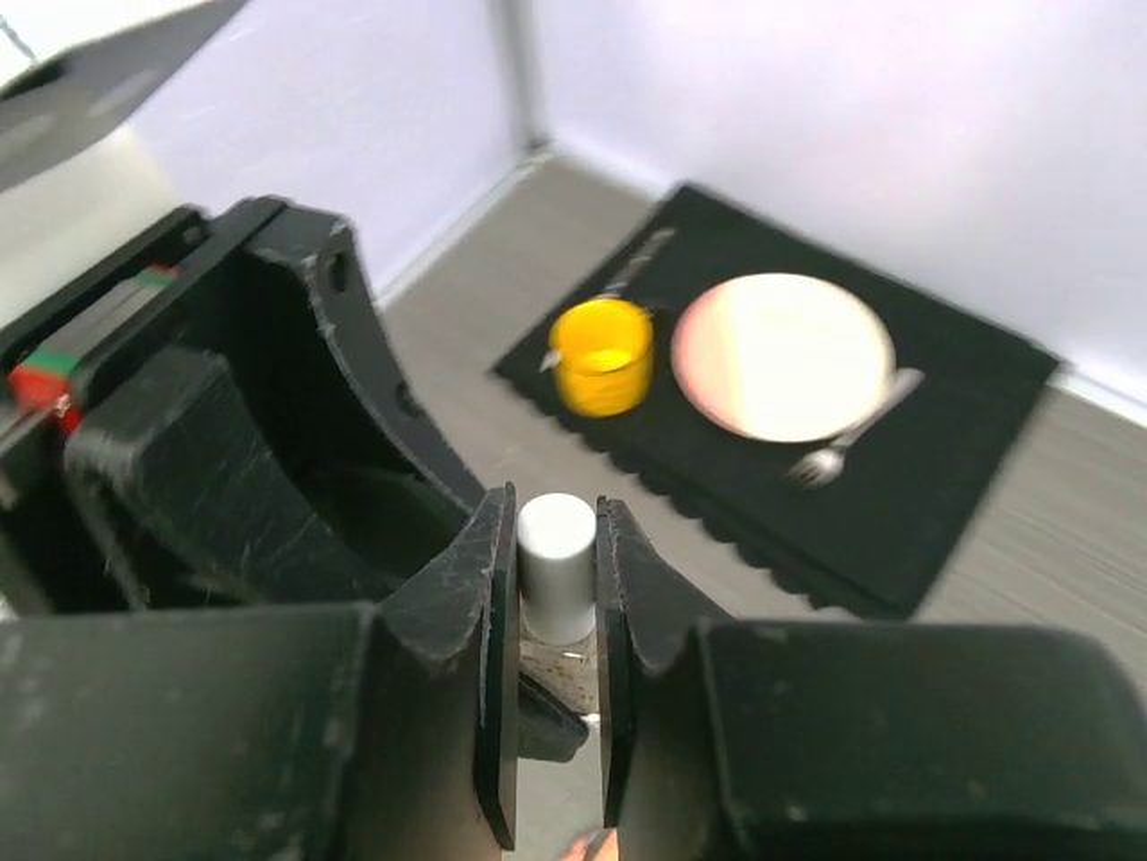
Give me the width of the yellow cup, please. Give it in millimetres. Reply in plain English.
The real-world width of the yellow cup is close to 90mm.

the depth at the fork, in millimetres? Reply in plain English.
From the viewpoint of this photo, the fork is 658mm away.

